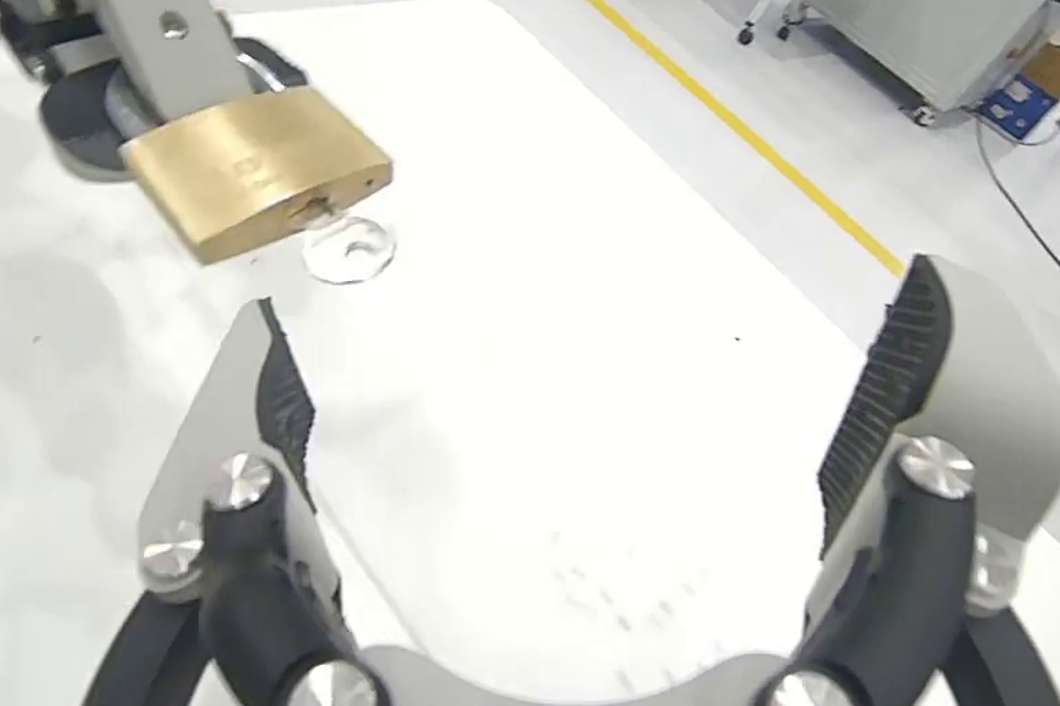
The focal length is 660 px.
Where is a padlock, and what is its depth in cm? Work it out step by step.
Position in the image: (257, 169)
Edges: (157, 207), (358, 127)
Apparent size = √((358 − 157)² + (207 − 127)²) = 216 px
True size ≈ 4.9 cm
Distance = focal length × true size ÷ apparent size = 660 × 4.9 ÷ 216 = 15.0 cm
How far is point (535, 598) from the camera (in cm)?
29.5
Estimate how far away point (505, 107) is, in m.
0.53
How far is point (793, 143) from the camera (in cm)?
215.7
